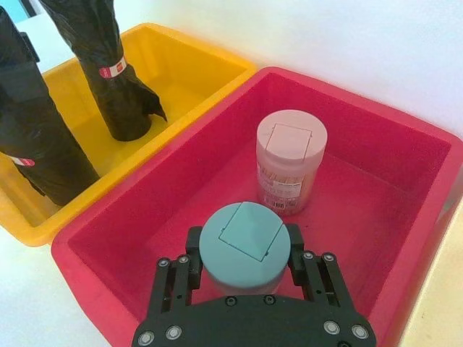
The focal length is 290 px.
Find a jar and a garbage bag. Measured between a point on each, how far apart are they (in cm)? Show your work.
Jar: pixel (291, 135), depth ≈ 19.9 cm
Garbage bag: pixel (85, 23), depth ≈ 21.2 cm
Offset in the image plane ≈ 17.5 cm
Depth offset = 21.2 − 19.9 = 1.3 cm
Straight-line distance = √(offset in the image plane² + depth offset²) = √(17.5² + 1.3²) = 17.5 cm
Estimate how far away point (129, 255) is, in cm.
23.2
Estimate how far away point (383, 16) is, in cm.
20.4
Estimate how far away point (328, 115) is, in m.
0.261
